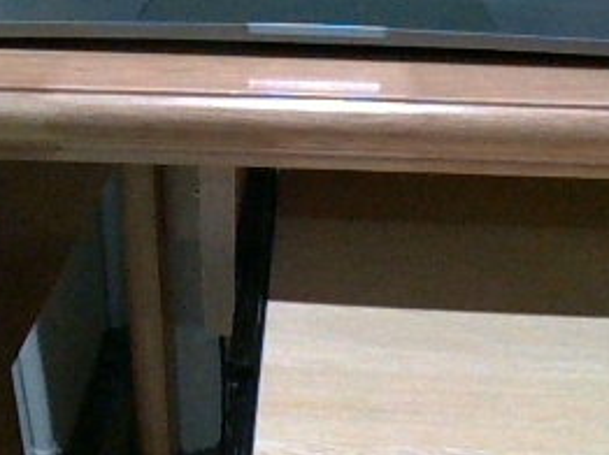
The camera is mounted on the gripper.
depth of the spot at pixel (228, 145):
12.6 inches
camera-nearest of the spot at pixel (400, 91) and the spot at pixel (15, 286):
the spot at pixel (400, 91)
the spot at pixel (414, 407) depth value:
11.6 inches
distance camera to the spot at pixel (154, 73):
13.2 inches
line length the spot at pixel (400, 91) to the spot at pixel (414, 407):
4.3 inches
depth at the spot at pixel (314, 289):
14.3 inches
